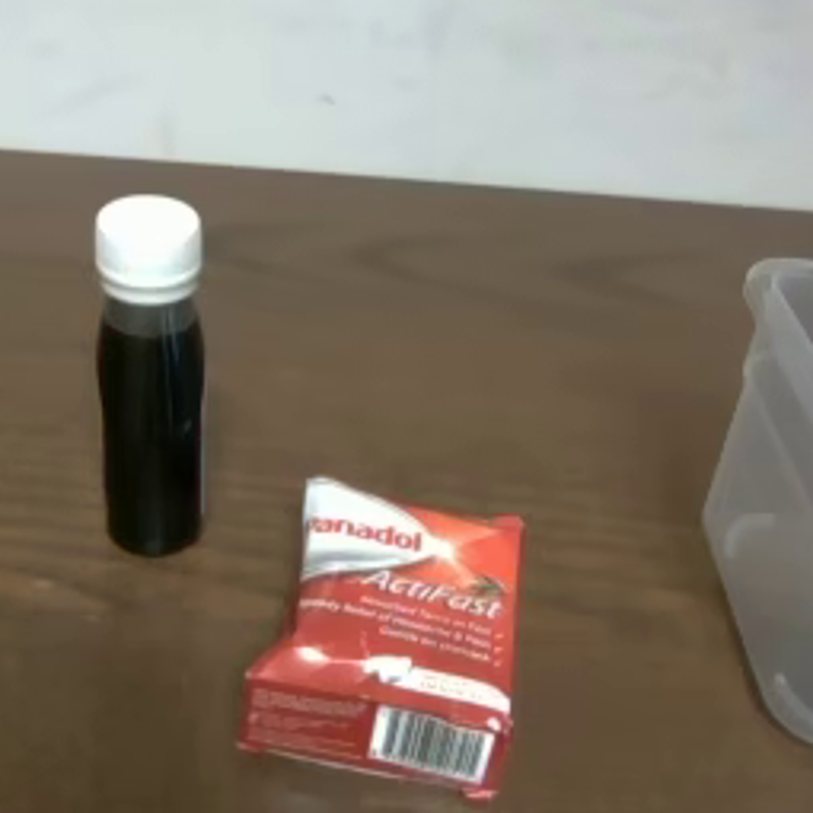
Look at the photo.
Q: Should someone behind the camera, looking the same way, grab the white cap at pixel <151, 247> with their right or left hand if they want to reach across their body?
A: right
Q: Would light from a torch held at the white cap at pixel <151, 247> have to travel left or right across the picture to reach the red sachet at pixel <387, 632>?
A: right
